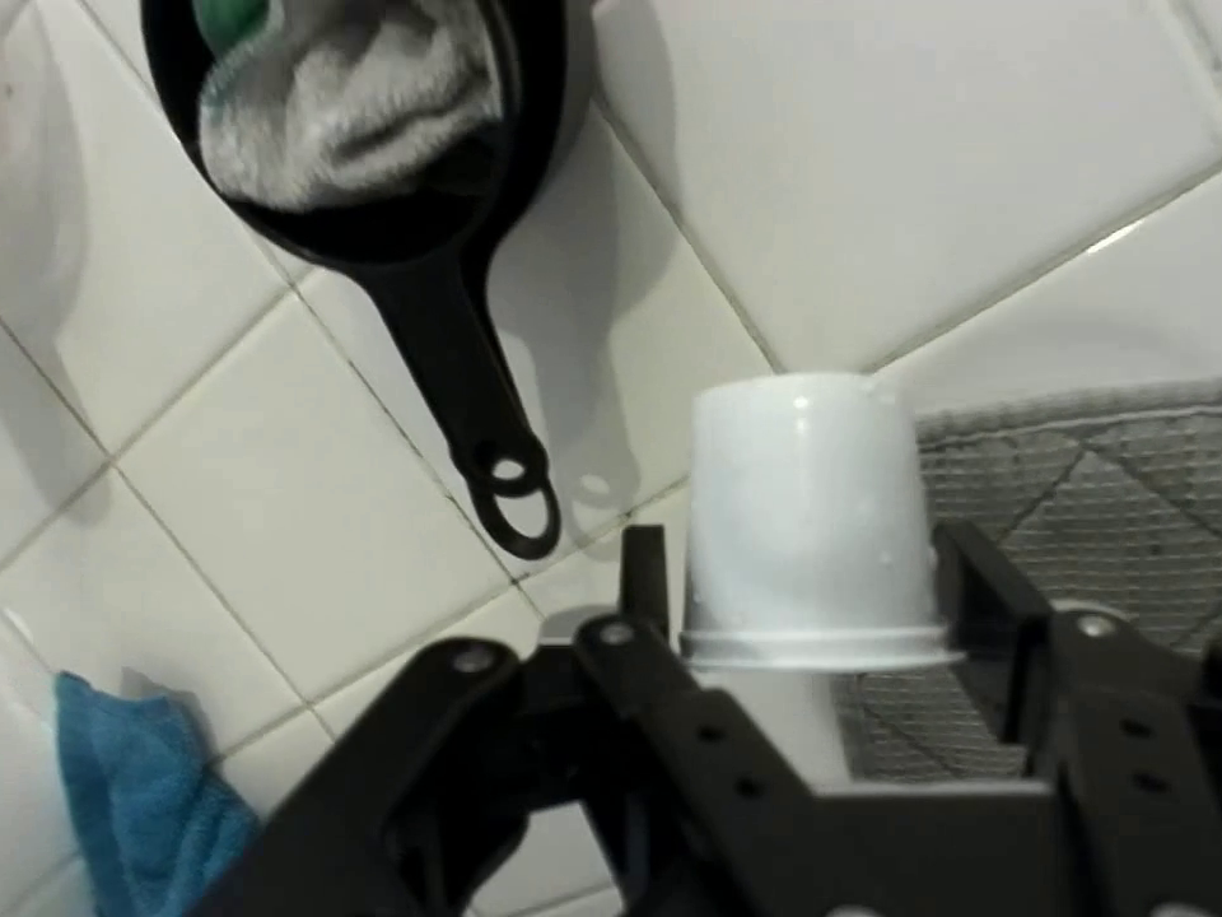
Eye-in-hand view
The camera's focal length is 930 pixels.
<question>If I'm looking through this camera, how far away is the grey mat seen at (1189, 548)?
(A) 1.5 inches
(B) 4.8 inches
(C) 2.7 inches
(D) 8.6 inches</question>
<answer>(D)</answer>
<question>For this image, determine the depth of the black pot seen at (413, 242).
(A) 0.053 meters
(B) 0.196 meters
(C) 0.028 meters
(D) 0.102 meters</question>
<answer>(B)</answer>
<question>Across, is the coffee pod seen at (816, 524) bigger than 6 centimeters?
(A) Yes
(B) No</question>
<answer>(B)</answer>
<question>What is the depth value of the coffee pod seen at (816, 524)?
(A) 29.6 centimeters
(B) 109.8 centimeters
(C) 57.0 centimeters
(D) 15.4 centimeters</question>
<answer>(D)</answer>
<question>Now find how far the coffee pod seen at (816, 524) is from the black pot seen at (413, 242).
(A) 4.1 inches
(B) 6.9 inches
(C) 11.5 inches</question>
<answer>(A)</answer>
